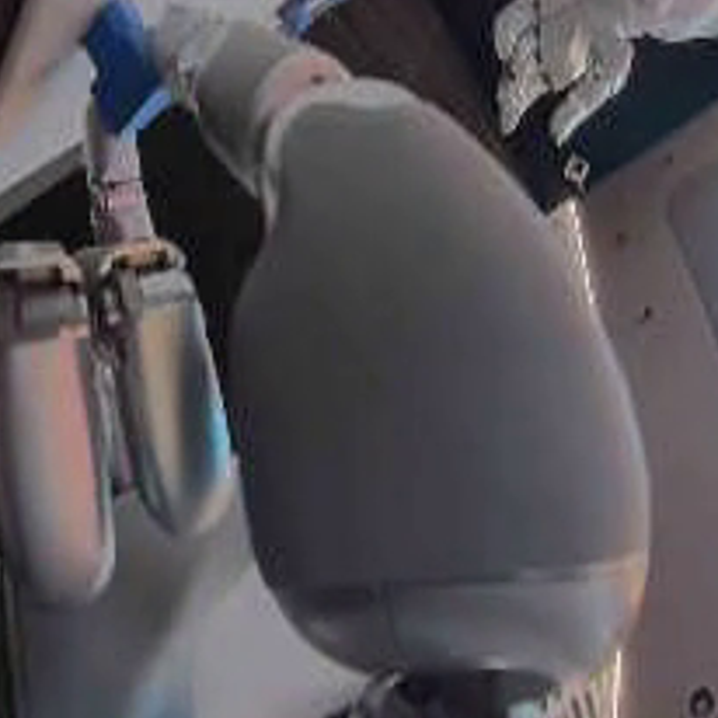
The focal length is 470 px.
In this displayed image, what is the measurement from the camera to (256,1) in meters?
0.203

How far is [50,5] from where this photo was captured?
0.246 ft

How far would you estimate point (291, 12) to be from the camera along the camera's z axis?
0.258m

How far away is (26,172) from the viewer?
148mm

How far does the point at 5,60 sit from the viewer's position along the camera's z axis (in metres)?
0.083
